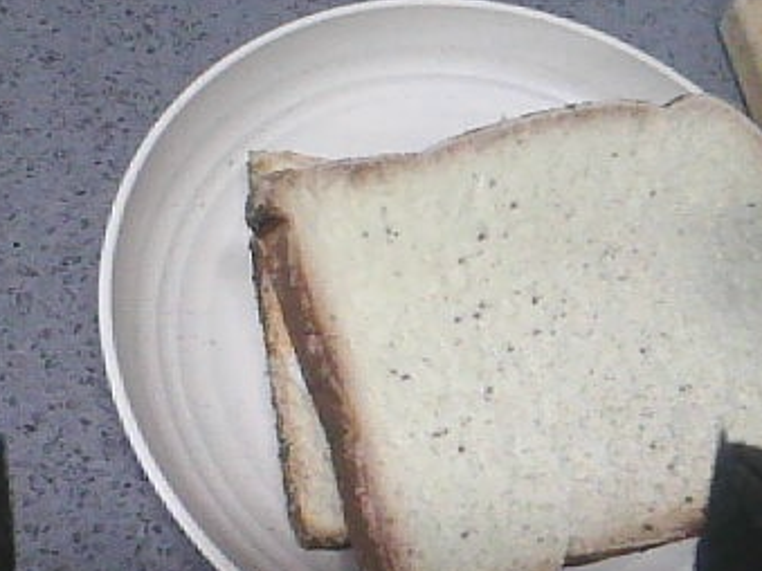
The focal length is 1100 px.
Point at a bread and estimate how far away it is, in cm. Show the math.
Position in the image: (538, 309)
Edges: (500, 124), (639, 547)
Size in pixels = sqrt((639 - 500)^2 + (547 - 124)^2) = 445 px
True size: about 10.3 cm
Distance from the camera = focal length * true size / size in pixels = 1100 * 10.3 / 445 = 25.5 cm
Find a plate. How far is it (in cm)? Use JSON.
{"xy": [378, 77], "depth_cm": 33.5}
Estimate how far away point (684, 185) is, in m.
0.278
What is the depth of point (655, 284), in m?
0.268
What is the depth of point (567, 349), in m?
0.257
